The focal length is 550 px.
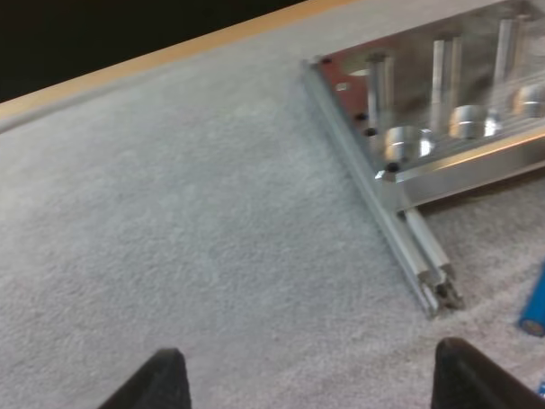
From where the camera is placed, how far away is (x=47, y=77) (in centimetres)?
74.8

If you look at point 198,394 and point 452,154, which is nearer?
point 198,394

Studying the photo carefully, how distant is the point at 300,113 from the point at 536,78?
219 millimetres

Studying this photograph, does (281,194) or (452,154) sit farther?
(281,194)

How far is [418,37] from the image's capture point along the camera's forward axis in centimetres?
50.4

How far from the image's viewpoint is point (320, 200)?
1.520 ft

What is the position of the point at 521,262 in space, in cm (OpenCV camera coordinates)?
(17.4, 4.0, 38.2)

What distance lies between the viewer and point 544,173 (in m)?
0.434

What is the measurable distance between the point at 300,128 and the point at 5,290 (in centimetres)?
30.0

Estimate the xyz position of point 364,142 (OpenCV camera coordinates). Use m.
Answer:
(0.071, -0.048, 0.418)

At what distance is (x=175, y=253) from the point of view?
455 millimetres

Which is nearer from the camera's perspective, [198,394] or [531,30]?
[198,394]

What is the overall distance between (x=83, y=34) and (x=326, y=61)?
37.7cm

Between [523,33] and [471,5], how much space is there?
0.596 ft

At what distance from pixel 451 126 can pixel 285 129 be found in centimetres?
18.0

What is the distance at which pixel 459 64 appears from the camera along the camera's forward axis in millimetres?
462

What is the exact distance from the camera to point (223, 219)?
472mm

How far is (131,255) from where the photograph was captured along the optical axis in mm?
463

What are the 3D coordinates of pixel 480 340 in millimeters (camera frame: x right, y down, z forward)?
(133, 87, 346)

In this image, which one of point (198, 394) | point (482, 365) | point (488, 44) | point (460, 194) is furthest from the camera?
point (488, 44)

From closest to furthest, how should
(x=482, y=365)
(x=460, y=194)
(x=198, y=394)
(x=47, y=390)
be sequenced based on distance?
(x=482, y=365)
(x=198, y=394)
(x=47, y=390)
(x=460, y=194)

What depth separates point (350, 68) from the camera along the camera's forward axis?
0.507 metres
